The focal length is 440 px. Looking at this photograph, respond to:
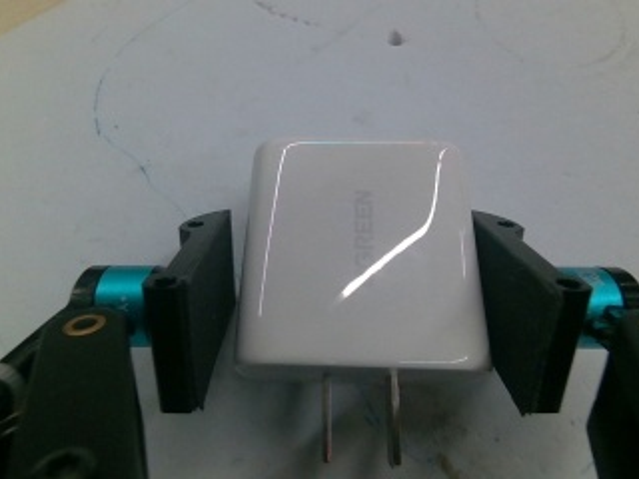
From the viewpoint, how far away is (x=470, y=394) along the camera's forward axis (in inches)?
3.89

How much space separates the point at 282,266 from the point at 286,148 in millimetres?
25

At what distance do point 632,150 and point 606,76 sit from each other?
0.028 m

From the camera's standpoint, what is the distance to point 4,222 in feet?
0.376

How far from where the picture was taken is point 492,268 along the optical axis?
3.23 inches

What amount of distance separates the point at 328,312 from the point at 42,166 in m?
0.099

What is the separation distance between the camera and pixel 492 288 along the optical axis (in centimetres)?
8.2

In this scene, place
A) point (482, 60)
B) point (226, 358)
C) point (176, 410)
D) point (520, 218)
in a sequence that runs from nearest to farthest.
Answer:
point (176, 410) → point (226, 358) → point (520, 218) → point (482, 60)

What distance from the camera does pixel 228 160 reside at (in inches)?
4.88

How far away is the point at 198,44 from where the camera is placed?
14.3cm

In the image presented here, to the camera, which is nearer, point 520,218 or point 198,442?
point 198,442

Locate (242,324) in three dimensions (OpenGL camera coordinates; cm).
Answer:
(-1.4, -1.5, -7.7)

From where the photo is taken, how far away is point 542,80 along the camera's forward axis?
0.452ft

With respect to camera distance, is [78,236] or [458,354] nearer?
[458,354]

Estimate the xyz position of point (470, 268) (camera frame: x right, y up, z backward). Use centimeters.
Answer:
(2.8, -0.5, -8.1)

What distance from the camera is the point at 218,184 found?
0.396 ft

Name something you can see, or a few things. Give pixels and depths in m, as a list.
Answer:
- white plug-in charger (354, 300): 0.078 m

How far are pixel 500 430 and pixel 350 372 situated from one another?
43 mm
